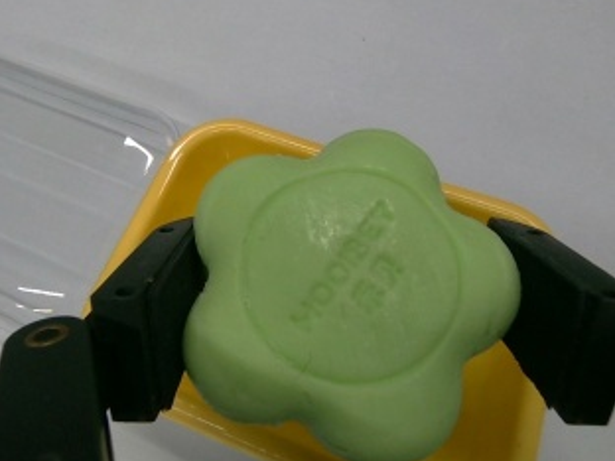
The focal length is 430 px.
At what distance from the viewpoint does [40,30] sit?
0.212 m

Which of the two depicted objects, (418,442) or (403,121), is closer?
(418,442)

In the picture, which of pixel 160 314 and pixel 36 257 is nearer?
pixel 160 314

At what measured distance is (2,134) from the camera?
190mm

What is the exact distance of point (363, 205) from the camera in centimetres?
7.0

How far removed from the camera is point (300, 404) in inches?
2.64

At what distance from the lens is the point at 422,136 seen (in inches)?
7.22

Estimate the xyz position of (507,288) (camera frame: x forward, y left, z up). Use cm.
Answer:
(7.6, -3.6, -1.0)

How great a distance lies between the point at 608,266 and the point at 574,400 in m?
0.115

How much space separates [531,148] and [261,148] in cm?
11.5

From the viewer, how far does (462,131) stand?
0.184 metres

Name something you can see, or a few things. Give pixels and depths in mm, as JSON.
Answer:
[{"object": "green flower-shaped soap", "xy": [353, 294], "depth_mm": 68}]

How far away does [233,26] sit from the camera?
209 mm

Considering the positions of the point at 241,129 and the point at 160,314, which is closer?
the point at 160,314

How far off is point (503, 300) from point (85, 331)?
0.226 feet

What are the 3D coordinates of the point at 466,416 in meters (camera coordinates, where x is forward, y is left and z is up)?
(0.132, -0.049, -0.058)

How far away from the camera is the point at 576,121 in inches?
7.25
